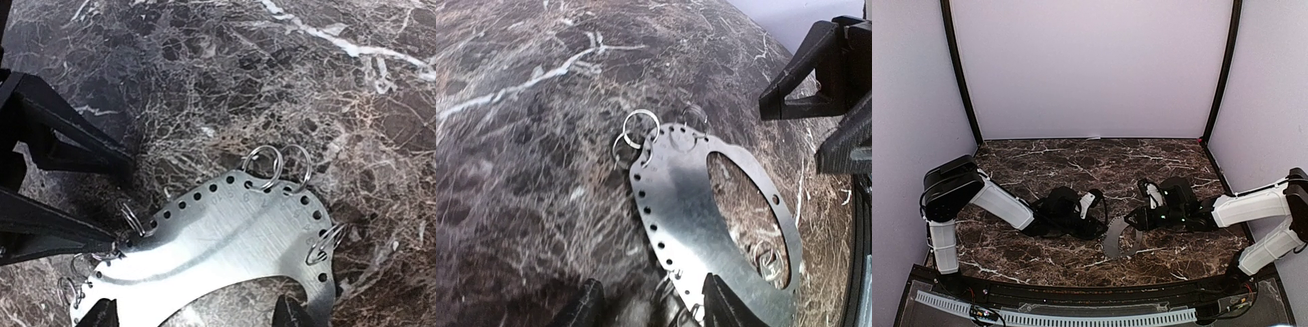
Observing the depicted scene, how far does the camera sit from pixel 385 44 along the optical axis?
0.16 metres

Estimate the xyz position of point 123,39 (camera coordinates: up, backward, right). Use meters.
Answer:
(0.092, -0.235, -0.069)

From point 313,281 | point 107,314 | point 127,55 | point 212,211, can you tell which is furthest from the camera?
point 127,55

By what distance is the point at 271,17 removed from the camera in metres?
0.19

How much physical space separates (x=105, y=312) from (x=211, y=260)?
3.30 inches

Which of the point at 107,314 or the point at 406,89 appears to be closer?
the point at 107,314

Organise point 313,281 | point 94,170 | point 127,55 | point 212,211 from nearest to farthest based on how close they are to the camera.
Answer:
point 313,281 → point 212,211 → point 94,170 → point 127,55

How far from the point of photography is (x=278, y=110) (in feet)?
0.56

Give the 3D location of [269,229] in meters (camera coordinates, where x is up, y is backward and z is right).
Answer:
(-0.030, -0.154, 0.024)

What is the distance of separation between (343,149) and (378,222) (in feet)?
0.12

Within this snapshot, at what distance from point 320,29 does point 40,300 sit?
24.9 centimetres

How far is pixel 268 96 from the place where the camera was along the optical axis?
0.577 ft

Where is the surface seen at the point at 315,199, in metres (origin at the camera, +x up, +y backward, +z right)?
(-0.016, -0.151, 0.044)

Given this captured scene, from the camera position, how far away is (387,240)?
0.444 ft

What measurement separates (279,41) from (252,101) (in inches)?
1.53

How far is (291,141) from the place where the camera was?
0.17m

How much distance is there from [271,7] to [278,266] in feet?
0.48

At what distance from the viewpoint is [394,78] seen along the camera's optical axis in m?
0.15

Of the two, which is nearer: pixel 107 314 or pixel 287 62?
pixel 107 314

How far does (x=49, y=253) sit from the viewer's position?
16.5 cm

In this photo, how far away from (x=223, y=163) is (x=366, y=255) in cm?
8.5

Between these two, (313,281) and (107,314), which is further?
(313,281)

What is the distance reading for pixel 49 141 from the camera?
0.619 ft
